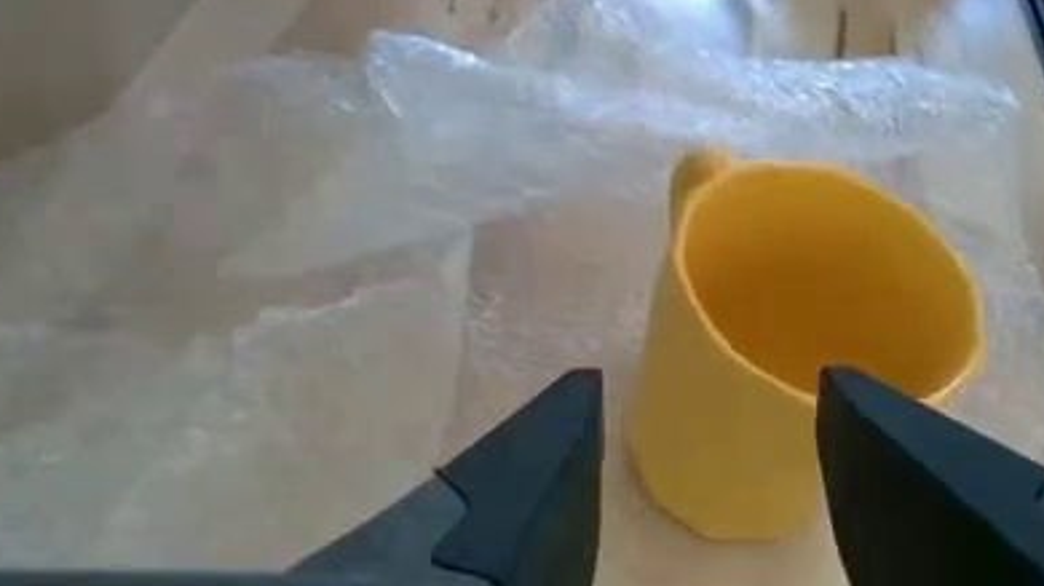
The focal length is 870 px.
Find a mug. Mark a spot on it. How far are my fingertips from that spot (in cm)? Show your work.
Where the fingertips would meet: pixel (690, 417), depth ≈ 11.0 cm
Mug: pixel (793, 351), depth ≈ 30.1 cm
Forward = object depth − fingertip depth = 30.1 − 11.0 = 19.1 cm
Right of the fingertips ≈ 5.4 cm
Down from the fingertips ≈ 1.1 cm
Distance = √(forward² + right² + down²) = √(19.1² + 5.4² + 1.1²) = 19.9 cm
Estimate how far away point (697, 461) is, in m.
0.255
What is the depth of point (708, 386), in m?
0.229
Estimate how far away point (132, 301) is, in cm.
29.8
